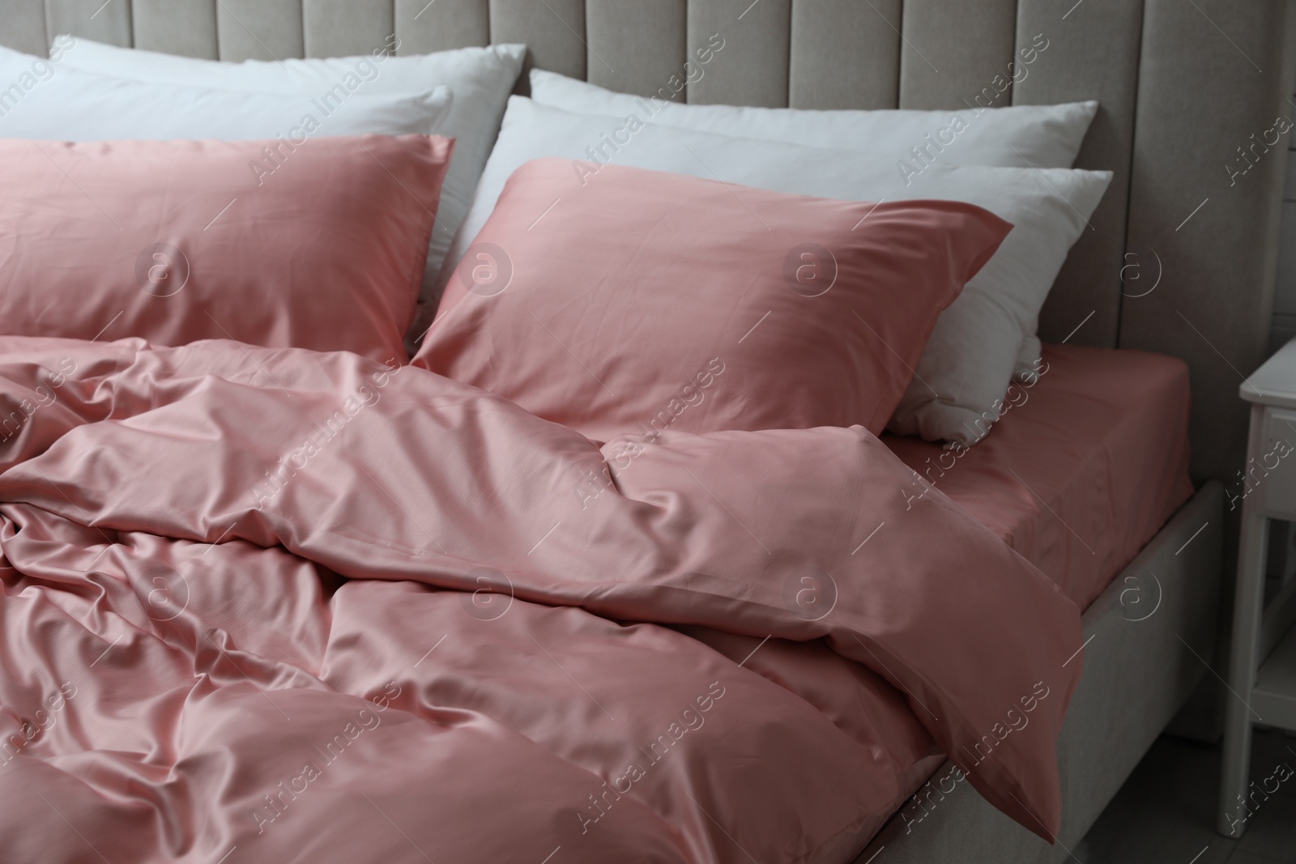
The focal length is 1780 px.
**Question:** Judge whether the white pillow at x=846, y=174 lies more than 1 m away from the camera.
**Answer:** yes

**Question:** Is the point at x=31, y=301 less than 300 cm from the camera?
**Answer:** yes

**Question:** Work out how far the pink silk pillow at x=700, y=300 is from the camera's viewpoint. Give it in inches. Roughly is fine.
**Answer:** The camera is 72 in from the pink silk pillow at x=700, y=300.

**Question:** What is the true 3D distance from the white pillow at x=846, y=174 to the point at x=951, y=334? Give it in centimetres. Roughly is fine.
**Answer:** Just about 23 cm.

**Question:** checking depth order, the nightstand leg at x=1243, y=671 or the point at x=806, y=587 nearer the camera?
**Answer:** The point at x=806, y=587 is the nearer one.

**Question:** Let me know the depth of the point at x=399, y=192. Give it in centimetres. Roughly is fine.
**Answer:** About 215 cm from the camera.

